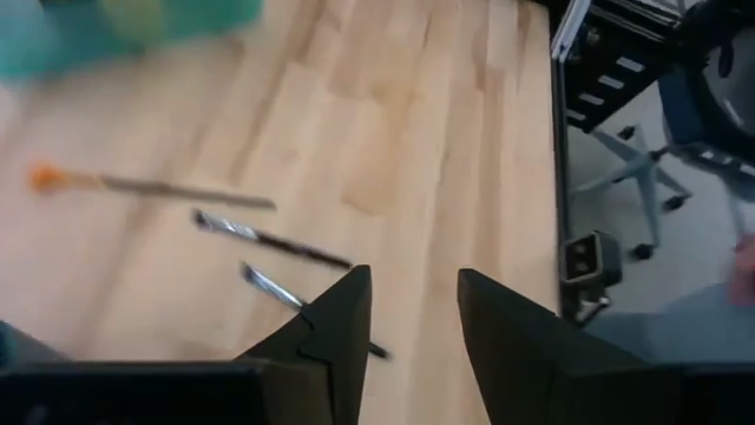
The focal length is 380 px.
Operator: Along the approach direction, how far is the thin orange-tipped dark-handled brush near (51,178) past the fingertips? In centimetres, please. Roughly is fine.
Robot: 18 centimetres
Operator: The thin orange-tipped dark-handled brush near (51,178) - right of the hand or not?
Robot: no
